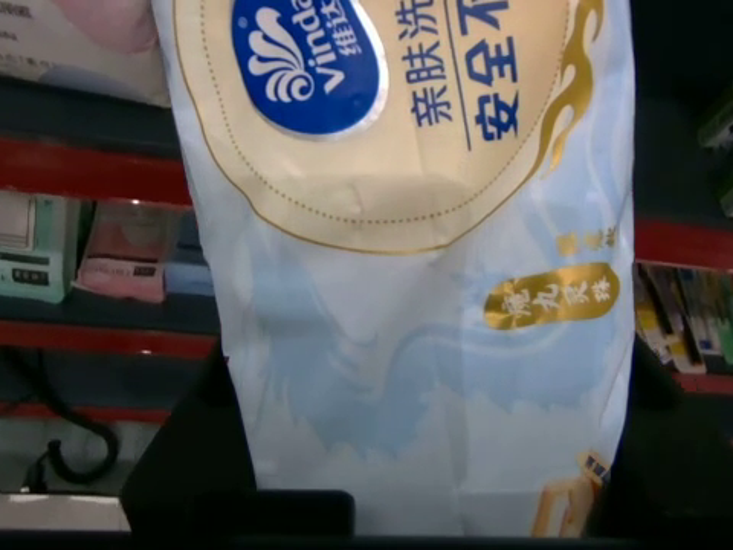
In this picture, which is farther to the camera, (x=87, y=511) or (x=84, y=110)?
(x=87, y=511)

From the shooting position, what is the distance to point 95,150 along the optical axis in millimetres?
350

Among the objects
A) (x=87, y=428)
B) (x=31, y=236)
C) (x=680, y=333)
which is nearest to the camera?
(x=31, y=236)

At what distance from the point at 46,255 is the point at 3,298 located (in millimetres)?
88

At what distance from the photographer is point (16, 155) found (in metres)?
0.348

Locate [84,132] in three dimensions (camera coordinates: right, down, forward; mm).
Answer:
(-195, -98, 352)

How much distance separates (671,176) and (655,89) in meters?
0.097

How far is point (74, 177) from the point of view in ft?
1.183

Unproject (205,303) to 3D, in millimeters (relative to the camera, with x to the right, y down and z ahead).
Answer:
(-236, 42, 740)

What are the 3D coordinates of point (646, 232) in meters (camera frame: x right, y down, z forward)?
(0.234, -0.035, 0.424)

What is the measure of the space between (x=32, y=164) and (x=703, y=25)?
53.5 cm

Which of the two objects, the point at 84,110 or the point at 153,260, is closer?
the point at 84,110

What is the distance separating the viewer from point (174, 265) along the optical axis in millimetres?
716

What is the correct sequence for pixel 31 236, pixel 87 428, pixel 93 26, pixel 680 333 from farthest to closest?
1. pixel 87 428
2. pixel 680 333
3. pixel 31 236
4. pixel 93 26

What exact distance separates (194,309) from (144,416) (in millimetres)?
433

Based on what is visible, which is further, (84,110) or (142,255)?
(142,255)

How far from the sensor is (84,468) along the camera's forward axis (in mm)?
1054

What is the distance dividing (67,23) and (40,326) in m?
0.525

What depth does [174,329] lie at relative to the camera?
0.724m

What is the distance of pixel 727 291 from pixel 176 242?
951 mm

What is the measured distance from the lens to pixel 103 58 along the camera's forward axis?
317 mm

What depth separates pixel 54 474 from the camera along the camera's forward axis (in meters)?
1.026

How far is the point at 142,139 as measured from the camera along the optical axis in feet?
1.175
